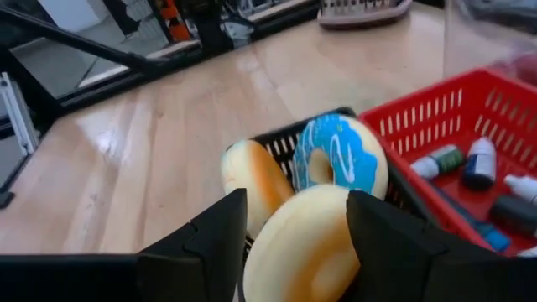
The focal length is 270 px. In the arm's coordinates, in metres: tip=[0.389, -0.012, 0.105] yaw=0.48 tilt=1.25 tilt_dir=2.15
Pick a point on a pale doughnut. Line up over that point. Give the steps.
Pale doughnut: at (299, 242)
Spot straight below the gripper: (309, 235)
Offset right in the picture ~ -0.005 m
Offset up in the picture ~ -0.002 m
Picture right, in the arm's axes = (cos(yaw), sin(yaw)) = (cos(0.48), sin(0.48)) = (0.887, 0.462)
Picture up, in the arm's axes = (-sin(yaw), cos(yaw)) = (-0.462, 0.887)
Move = offset right * picture right + offset up * picture up = -0.005 * (0.887, 0.462) + (-0.002) * (-0.462, 0.887) = (-0.004, -0.004) m
Goal = tip + move = (0.389, -0.012) + (-0.004, -0.004) = (0.385, -0.016) m
Distance to move = sqrt((-0.004)**2 + (-0.004)**2) = 0.006 m
Lined up to begin with (within 0.02 m)? 0.006 < 0.02, so yes
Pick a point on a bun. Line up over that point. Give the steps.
Bun: at (254, 182)
Spot straight below the gripper: (309, 235)
Offset right in the picture ~ -0.033 m
Offset up in the picture ~ 0.052 m
Picture right, in the arm's axes = (cos(yaw), sin(yaw)) = (cos(0.48), sin(0.48)) = (0.887, 0.462)
Picture up, in the arm's axes = (-sin(yaw), cos(yaw)) = (-0.462, 0.887)
Move = offset right * picture right + offset up * picture up = -0.033 * (0.887, 0.462) + 0.052 * (-0.462, 0.887) = (-0.053, 0.031) m
Goal = tip + move = (0.389, -0.012) + (-0.053, 0.031) = (0.336, 0.019) m
Distance to move = sqrt((-0.053)**2 + 0.031**2) = 0.061 m
Lined up to begin with (within 0.02 m)? 0.061 >= 0.02, so no
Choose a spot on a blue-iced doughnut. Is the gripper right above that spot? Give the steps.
Blue-iced doughnut: at (337, 164)
Spot straight below the gripper: (309, 235)
Offset right in the picture ~ 0.022 m
Offset up in the picture ~ 0.060 m
Picture right, in the arm's axes = (cos(yaw), sin(yaw)) = (cos(0.48), sin(0.48)) = (0.887, 0.462)
Picture up, in the arm's axes = (-sin(yaw), cos(yaw)) = (-0.462, 0.887)
Move = offset right * picture right + offset up * picture up = 0.022 * (0.887, 0.462) + 0.060 * (-0.462, 0.887) = (-0.008, 0.063) m
Goal = tip + move = (0.389, -0.012) + (-0.008, 0.063) = (0.381, 0.051) m
Distance to move = sqrt((-0.008)**2 + 0.063**2) = 0.064 m
Lined up (within 0.02 m)? 0.064 >= 0.02, so no
